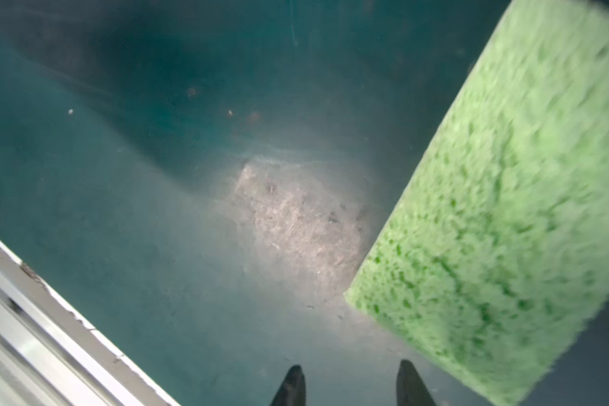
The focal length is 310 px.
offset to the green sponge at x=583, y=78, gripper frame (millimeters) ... right: 83, up: 73, forward: 51
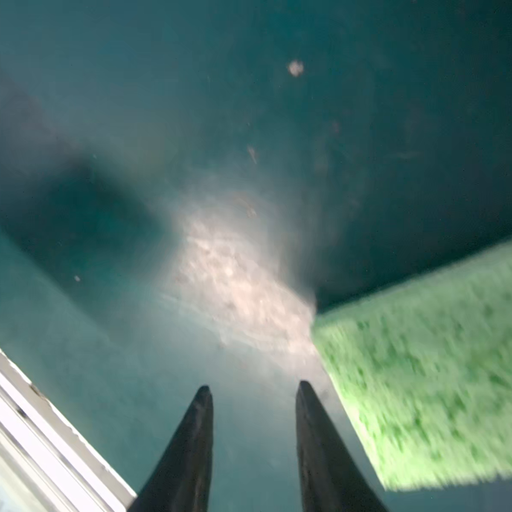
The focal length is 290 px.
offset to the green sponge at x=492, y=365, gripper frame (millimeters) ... right: 86, up: 3, forward: 8
